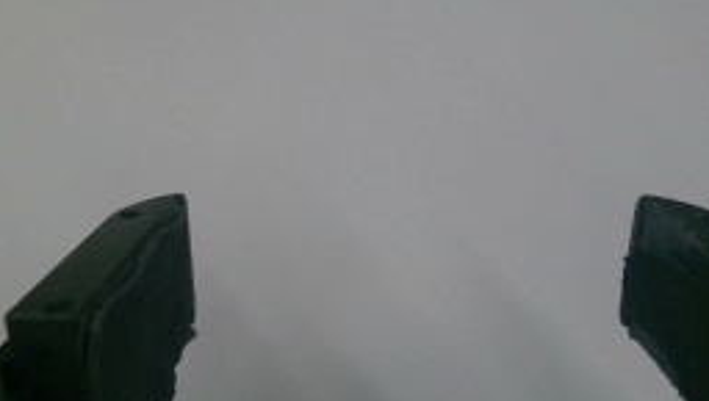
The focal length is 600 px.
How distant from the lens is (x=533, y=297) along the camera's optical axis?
0.16 metres

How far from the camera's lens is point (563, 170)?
195mm

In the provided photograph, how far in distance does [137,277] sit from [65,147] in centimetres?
9.8

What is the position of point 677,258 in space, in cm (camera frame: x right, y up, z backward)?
(4.3, -0.8, -8.0)

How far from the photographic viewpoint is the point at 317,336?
13.7 cm

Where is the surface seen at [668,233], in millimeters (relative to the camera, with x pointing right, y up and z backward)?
(43, -5, -83)

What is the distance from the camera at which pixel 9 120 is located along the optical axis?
0.16 meters

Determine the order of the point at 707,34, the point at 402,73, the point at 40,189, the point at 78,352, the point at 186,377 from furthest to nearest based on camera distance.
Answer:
the point at 707,34
the point at 402,73
the point at 40,189
the point at 186,377
the point at 78,352

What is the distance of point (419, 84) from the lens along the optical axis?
0.21 m

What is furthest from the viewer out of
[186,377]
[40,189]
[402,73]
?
[402,73]

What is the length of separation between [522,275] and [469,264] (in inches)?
0.60

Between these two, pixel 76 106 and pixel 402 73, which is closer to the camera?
pixel 76 106

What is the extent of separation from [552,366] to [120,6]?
17.0cm

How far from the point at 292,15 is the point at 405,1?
0.05m

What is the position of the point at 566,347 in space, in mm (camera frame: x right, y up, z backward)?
(53, -37, -152)

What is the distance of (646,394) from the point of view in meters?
0.15

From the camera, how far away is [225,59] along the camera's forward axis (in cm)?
19.2

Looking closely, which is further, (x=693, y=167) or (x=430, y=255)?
(x=693, y=167)

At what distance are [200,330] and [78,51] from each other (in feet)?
0.33

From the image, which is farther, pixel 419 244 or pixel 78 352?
pixel 419 244

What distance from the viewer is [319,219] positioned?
0.522 feet

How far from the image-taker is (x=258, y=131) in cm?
17.4

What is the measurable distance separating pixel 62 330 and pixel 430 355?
96 mm
